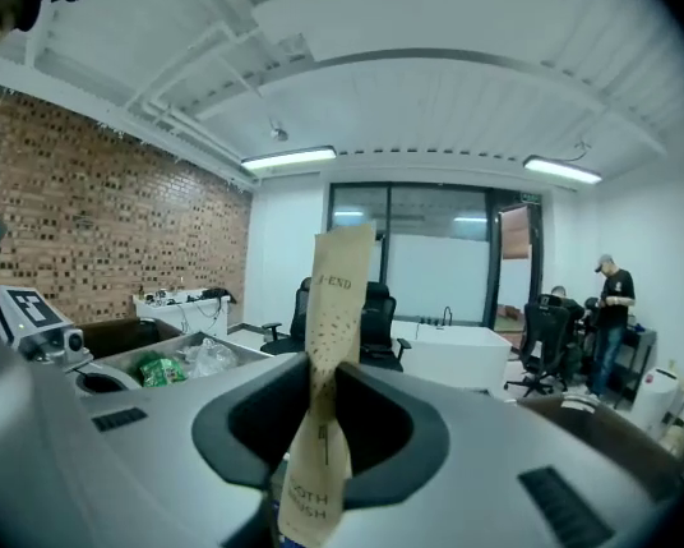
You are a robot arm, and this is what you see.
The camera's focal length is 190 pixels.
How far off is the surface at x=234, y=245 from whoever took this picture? Around 2.85 meters
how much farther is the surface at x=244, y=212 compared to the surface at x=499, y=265 Around 0.39 meters
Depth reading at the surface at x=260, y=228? Around 3.08 meters
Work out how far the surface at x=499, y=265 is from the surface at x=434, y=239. Around 1.12 meters
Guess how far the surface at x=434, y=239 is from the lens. Around 2.77 meters
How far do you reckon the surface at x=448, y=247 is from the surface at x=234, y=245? Around 3.39 meters
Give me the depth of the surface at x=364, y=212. Around 2.97 meters
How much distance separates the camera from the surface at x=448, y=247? Around 2.73 meters
